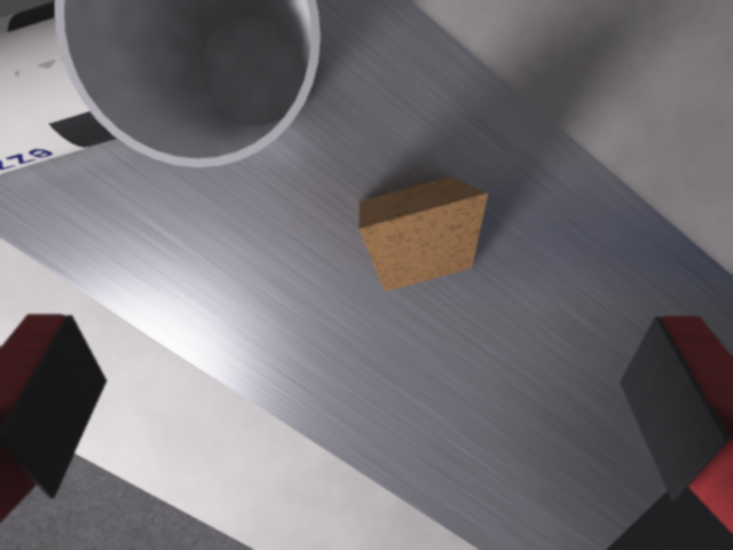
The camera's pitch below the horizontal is 75°.
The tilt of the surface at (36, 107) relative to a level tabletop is 24°.
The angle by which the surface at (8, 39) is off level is 29°.
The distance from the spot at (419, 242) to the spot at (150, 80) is 14.0 cm.
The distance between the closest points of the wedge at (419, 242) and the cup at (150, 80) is 4.9 cm.
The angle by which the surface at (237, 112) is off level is 1°.
